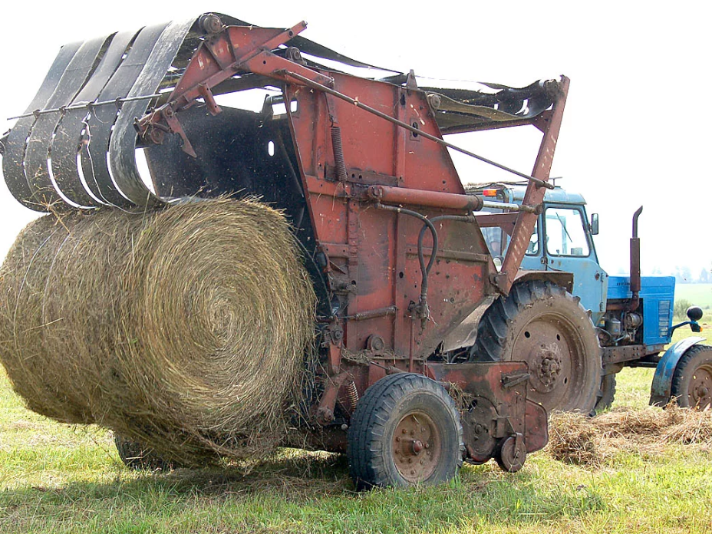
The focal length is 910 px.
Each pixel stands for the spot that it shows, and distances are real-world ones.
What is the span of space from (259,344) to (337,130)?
191 cm

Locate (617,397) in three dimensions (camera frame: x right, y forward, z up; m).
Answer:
(3.99, 13.92, -1.99)

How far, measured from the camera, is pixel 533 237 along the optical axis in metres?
11.4

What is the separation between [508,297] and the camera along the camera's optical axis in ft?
31.0

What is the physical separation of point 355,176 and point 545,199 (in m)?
4.82

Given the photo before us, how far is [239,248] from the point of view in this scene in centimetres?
640

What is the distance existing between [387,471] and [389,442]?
0.21m

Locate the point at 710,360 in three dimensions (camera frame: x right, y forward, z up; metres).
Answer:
(4.67, 11.99, -1.24)

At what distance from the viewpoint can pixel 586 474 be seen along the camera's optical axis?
779cm

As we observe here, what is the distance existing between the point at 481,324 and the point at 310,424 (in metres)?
2.89

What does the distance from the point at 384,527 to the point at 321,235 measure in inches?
93.0

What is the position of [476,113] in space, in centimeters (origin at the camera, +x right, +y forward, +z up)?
(121, 908, 153)

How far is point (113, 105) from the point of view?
20.9 feet

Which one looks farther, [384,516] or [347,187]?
[347,187]

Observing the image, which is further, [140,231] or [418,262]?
[418,262]

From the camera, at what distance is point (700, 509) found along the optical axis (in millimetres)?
6306

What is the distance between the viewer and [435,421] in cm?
728

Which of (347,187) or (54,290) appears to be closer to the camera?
(54,290)

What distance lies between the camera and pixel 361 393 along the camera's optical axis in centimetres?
741

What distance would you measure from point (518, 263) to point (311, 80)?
3.04 m

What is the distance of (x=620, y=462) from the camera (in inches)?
333
